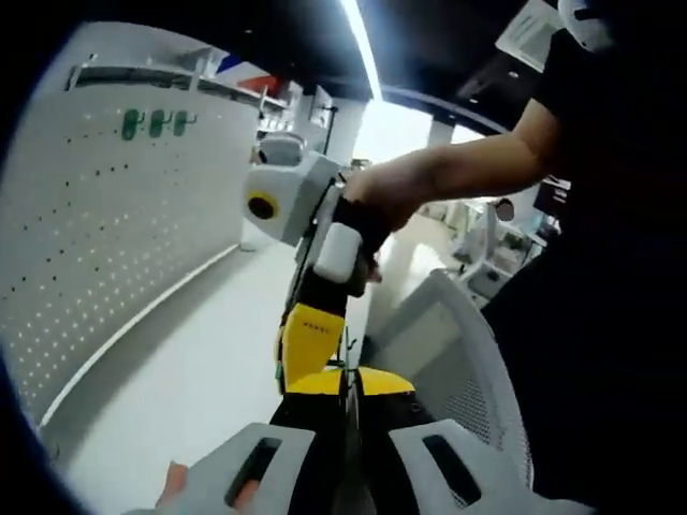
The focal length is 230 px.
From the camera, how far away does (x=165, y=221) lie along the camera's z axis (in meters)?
0.298

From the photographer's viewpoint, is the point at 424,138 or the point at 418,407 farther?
the point at 424,138

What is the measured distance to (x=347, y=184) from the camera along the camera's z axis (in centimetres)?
17.8

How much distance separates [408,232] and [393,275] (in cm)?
170.1

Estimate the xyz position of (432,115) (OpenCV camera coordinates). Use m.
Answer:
(2.032, -3.493, 4.343)

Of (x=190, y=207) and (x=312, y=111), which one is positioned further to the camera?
(x=312, y=111)

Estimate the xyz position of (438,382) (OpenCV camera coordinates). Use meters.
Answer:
(0.109, 0.143, 0.229)

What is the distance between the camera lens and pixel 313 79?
3.659m

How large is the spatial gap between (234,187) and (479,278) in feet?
4.552

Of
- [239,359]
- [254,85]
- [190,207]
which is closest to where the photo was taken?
[239,359]

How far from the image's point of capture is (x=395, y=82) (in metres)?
3.579

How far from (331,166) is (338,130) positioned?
18.057 ft

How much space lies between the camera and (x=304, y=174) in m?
0.151

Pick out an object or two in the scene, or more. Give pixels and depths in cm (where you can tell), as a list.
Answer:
- green hook assembly (345, 374)
- white pegboard mounting plate (85, 236)
- white table (203, 386): 22.6 cm

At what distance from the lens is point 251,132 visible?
45.5 centimetres

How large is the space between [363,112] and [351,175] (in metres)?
5.597

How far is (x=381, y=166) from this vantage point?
19.7 centimetres

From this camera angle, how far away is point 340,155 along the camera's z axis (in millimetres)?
4944
